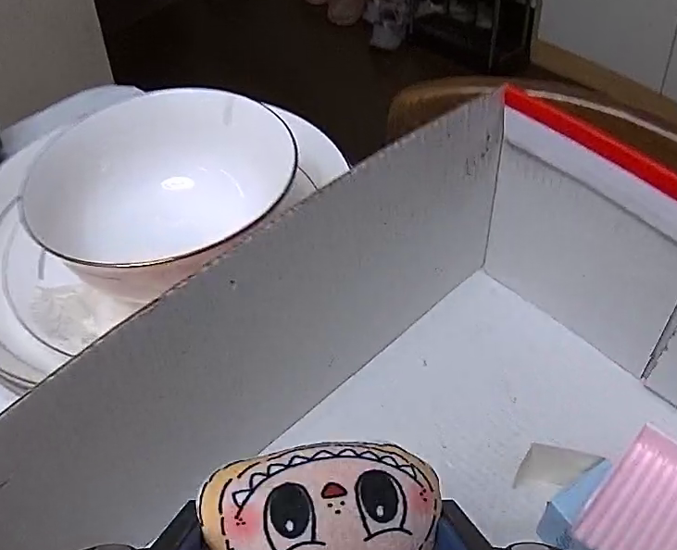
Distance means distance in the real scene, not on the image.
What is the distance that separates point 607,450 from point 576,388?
0.033 meters

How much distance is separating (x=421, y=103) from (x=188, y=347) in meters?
0.287

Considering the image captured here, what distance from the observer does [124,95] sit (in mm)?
487

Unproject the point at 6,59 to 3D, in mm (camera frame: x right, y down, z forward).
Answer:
(-564, -384, 1059)

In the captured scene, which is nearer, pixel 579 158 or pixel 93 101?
pixel 579 158

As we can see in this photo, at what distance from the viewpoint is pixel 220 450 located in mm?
256

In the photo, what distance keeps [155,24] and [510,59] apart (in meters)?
1.203

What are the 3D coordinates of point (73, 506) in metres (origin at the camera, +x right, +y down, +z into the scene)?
(-0.086, 0.074, 0.205)

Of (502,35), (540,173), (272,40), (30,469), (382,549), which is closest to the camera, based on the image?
(382,549)

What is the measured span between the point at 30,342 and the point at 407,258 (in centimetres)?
16.3

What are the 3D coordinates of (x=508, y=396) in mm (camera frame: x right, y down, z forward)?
(75, 53, 297)

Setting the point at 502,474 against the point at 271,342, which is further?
the point at 502,474

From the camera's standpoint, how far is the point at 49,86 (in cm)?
115.3

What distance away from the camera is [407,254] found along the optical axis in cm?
28.5

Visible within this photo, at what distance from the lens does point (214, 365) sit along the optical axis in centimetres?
22.8

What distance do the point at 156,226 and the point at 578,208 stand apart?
18.1 centimetres

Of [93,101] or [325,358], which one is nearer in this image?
[325,358]

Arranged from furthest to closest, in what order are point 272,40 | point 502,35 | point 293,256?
point 272,40, point 502,35, point 293,256

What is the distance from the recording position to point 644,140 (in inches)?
15.55

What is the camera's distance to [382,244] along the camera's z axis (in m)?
0.269

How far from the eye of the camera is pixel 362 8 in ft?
7.097

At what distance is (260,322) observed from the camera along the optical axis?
0.773 ft

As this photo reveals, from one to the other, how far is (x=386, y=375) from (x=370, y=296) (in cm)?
4.2
